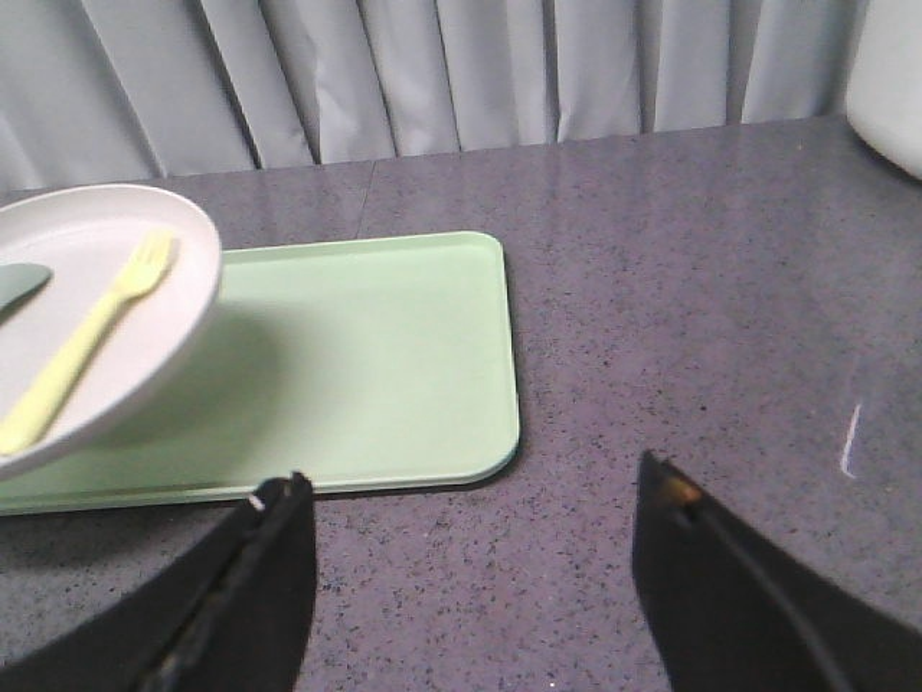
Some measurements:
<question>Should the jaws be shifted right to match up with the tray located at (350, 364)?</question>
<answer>No</answer>
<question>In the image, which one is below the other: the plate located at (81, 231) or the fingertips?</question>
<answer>The fingertips</answer>
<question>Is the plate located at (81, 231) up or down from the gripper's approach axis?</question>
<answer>Down</answer>
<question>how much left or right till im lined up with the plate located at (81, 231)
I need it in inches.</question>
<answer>10.0 in to the left</answer>
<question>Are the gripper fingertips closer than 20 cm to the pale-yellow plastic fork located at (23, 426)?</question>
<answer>No</answer>
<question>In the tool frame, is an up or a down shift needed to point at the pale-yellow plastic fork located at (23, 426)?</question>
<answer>Down</answer>
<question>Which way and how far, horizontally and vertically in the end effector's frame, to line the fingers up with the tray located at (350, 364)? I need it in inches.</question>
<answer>3.0 in to the left and 4.6 in down</answer>
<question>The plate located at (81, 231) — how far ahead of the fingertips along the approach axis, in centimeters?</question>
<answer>Approx. 36.8 cm</answer>
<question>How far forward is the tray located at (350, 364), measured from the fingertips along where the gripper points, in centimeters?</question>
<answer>Approx. 33.7 cm</answer>
